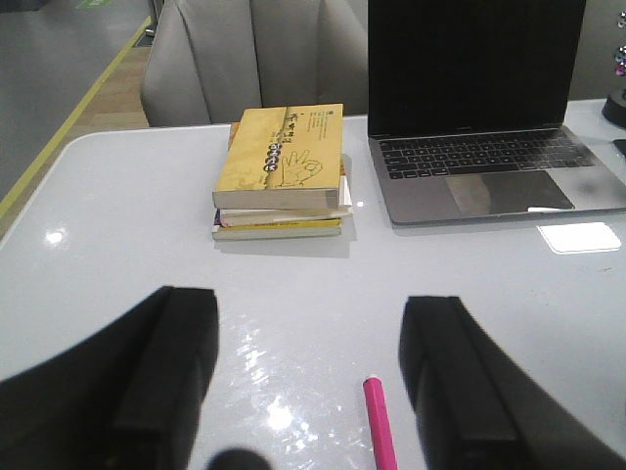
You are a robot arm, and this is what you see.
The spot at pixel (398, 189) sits 62.2 centimeters from the camera.
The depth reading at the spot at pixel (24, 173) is 213.3 centimeters.
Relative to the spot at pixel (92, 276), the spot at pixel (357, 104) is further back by 47.2 centimeters.
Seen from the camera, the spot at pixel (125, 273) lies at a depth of 53.3 centimeters.
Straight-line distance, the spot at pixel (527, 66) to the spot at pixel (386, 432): 55.8 centimeters.
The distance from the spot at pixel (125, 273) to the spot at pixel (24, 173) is 193.8 centimeters.
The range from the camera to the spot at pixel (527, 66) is 69.3 centimeters.
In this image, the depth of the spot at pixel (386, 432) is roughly 36.6 centimeters.
